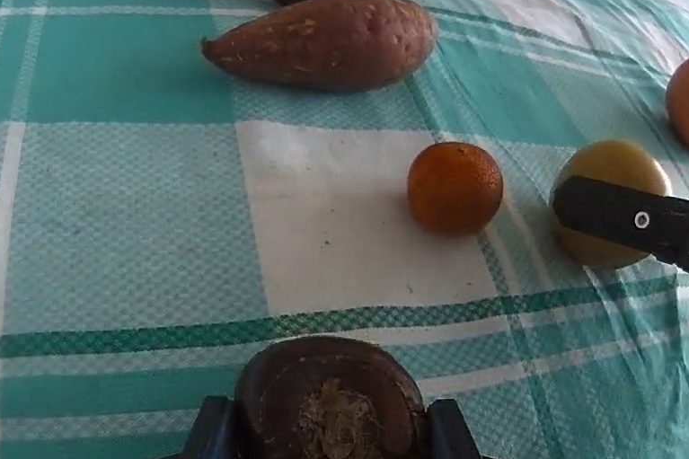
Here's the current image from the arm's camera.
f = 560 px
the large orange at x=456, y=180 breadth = 3.2cm
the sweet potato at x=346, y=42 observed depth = 18.9cm
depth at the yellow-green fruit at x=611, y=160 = 17.9cm
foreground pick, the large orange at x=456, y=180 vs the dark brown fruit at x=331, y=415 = the dark brown fruit
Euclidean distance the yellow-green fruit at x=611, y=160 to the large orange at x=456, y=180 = 6.3cm
